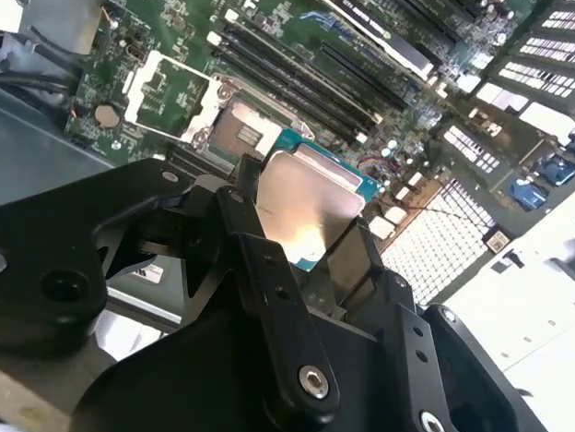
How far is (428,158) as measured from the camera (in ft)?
1.102

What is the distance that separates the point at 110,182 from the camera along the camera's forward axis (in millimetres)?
90

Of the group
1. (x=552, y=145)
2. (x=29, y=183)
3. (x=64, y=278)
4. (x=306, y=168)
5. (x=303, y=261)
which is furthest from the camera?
(x=29, y=183)

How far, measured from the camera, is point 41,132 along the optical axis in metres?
0.319

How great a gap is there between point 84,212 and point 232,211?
37mm

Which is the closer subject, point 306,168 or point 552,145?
point 306,168

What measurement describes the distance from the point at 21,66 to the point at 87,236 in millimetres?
339

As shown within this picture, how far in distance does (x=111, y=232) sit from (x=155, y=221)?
16 millimetres

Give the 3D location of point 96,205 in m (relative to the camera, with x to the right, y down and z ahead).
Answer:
(-0.043, -0.002, 0.081)

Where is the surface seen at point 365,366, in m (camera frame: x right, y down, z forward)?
(0.017, 0.033, 0.080)

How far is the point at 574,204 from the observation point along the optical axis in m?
0.198

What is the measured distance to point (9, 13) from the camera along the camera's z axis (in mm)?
209

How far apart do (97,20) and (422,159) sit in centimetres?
30.4

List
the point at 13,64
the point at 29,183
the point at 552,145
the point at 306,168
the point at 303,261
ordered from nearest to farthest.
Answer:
the point at 306,168 → the point at 303,261 → the point at 552,145 → the point at 29,183 → the point at 13,64

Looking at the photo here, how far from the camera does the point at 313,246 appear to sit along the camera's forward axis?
151 mm

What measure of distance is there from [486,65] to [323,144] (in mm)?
149

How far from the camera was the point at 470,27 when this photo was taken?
0.932 feet

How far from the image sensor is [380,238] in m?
0.357

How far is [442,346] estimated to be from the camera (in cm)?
10.5

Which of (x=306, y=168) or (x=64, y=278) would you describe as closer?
(x=64, y=278)

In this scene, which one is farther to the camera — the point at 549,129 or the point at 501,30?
the point at 501,30

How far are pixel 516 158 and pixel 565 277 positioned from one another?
1.034 ft

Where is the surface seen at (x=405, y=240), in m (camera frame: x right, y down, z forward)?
(0.106, 0.022, 0.327)
